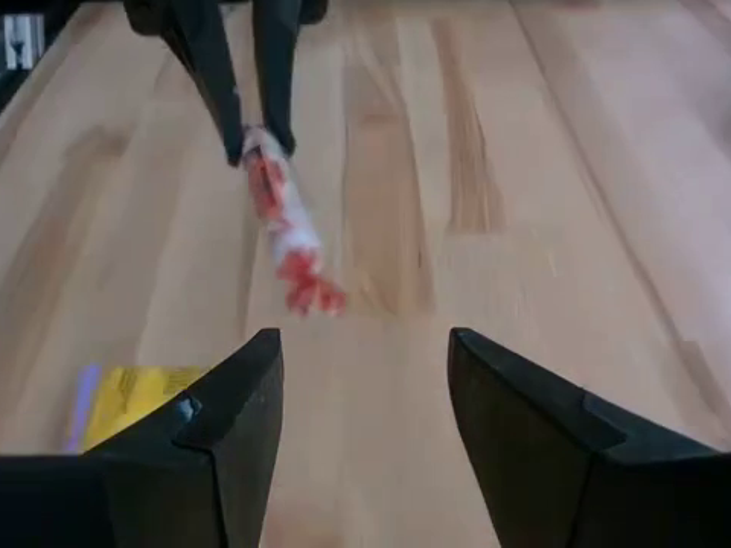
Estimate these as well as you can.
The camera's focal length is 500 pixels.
Would you say the point at 311,404 is behind the point at 320,171, depth-wise, from the camera's view? Reply YES or NO.
NO
Checking: how far is the point at 727,294 from my camera right now in m?
0.240 meters
Which is closer: the point at 480,26, the point at 341,122?
the point at 341,122
Depth of the point at 655,296 from the viewer in m?
0.238 meters
The point at 582,516: more than 0.12 meters from the lens or not? Reply YES or NO.
NO
For the log: distance between the point at 480,26 and the point at 341,122 in m?
0.165 meters
